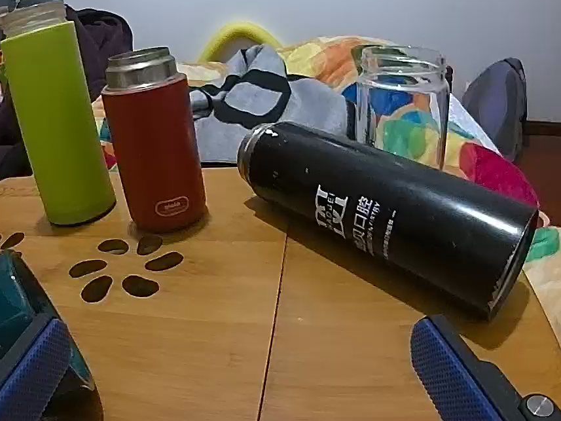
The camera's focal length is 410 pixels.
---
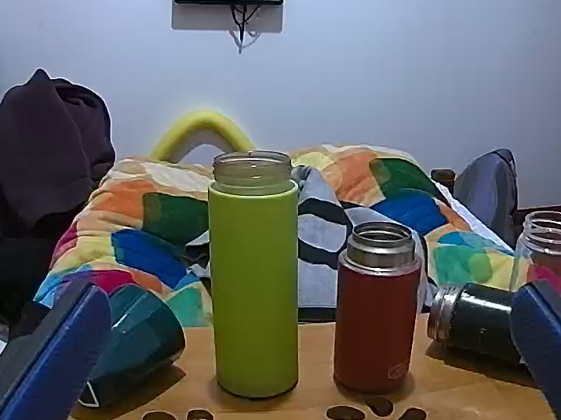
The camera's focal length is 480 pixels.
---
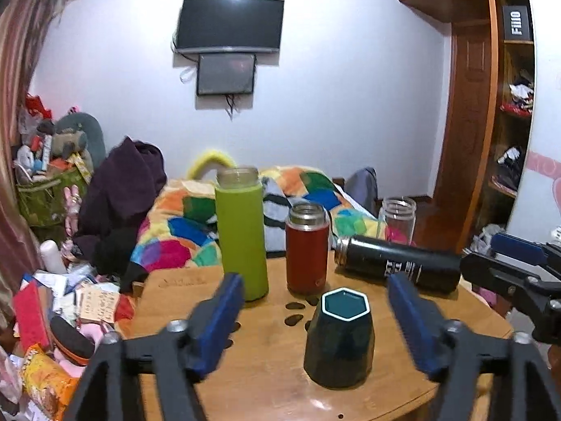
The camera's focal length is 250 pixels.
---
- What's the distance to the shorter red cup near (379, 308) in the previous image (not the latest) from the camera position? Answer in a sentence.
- I'd say 31.8cm.
